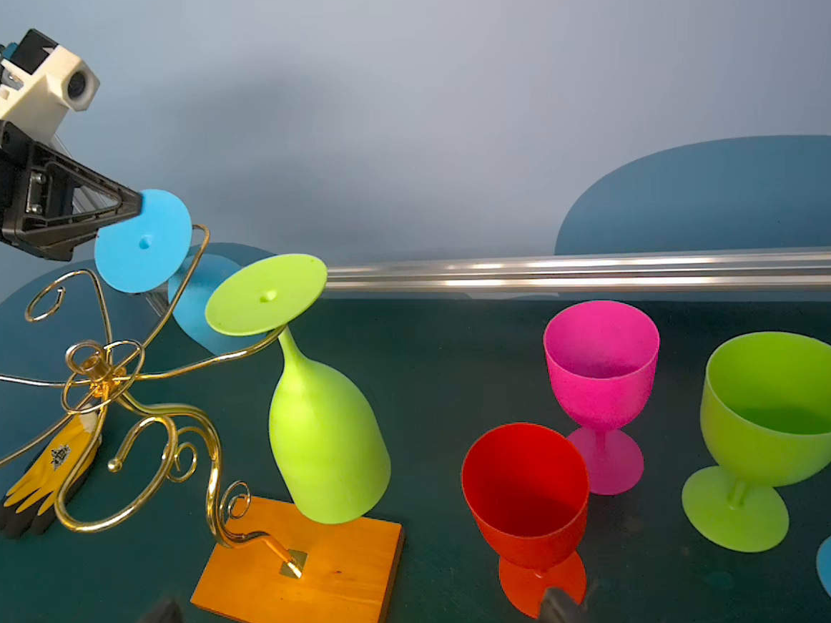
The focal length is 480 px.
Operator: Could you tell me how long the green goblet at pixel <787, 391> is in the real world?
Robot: Looks like 18.1 centimeters.
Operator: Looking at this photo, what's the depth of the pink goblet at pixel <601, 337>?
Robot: Its depth is about 42.7 centimeters.
